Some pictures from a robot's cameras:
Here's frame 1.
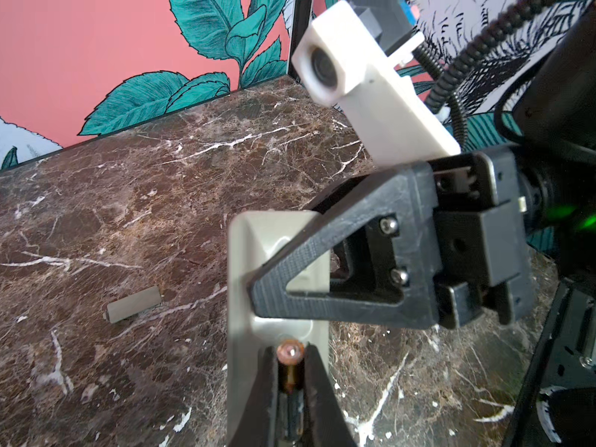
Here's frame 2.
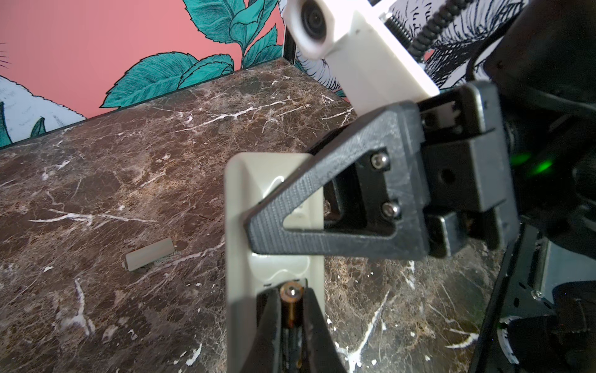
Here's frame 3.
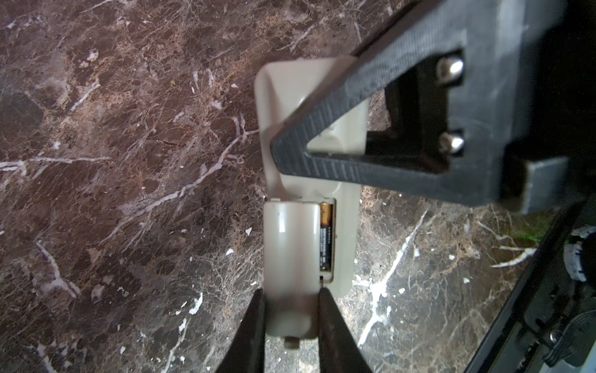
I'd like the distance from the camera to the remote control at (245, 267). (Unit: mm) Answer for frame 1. 106
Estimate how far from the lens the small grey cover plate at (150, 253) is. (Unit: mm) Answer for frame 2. 292
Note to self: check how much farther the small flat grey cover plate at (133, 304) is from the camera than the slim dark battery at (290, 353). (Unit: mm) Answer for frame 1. 217
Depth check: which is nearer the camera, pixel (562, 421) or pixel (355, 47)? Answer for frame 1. pixel (355, 47)
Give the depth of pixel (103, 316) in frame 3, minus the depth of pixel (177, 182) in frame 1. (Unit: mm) -214
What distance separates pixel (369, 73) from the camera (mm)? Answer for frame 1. 114
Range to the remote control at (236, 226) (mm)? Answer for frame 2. 90
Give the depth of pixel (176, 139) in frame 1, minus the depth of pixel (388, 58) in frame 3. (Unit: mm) 419
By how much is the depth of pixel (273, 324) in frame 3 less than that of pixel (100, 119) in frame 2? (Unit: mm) 337
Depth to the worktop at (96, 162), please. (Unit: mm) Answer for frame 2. 369
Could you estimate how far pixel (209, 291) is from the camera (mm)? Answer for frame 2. 280
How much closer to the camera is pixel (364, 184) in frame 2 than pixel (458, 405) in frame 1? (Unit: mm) 204
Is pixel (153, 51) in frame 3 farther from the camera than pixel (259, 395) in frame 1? Yes
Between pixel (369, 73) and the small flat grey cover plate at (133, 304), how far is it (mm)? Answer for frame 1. 342
